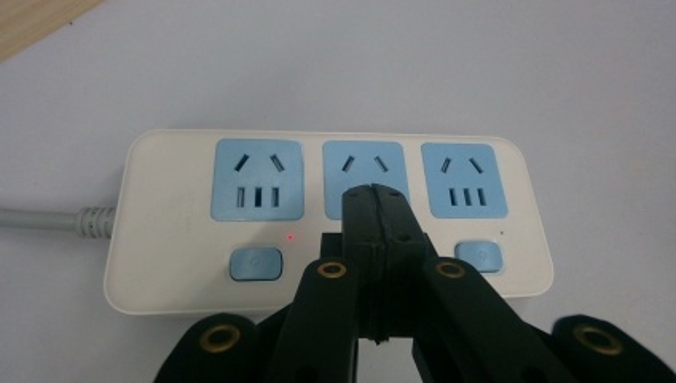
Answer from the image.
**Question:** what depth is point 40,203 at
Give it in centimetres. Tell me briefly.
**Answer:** From the viewpoint of this photo, point 40,203 is 15.0cm away.

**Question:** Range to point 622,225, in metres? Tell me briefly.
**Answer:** The depth of point 622,225 is 0.184m.

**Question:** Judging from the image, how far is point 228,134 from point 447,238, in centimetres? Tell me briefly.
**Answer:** Point 228,134 and point 447,238 sit about 9.6cm from each other.

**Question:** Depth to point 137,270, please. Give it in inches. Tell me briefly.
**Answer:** Seen from the camera, point 137,270 lies at a depth of 4.6in.

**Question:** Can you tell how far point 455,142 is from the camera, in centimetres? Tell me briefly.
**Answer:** The camera is separated from point 455,142 by 15.4cm.

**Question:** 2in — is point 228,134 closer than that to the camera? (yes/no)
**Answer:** no

